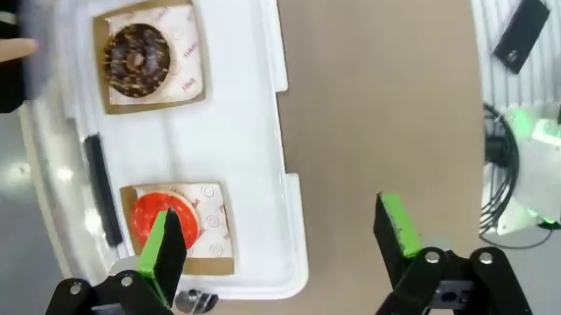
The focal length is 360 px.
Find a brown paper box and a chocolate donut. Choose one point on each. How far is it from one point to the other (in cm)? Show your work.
Brown paper box: pixel (221, 266), depth ≈ 44.3 cm
Chocolate donut: pixel (136, 61), depth ≈ 42.1 cm
Gap across the image ≈ 28.8 cm
Depth gap = 44.3 − 42.1 = 2.2 cm
Distance = √(gap across the image² + depth gap²) = √(28.8² + 2.2²) = 28.9 cm
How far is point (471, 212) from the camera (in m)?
0.395
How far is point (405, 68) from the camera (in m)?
0.392
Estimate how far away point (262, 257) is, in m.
0.444
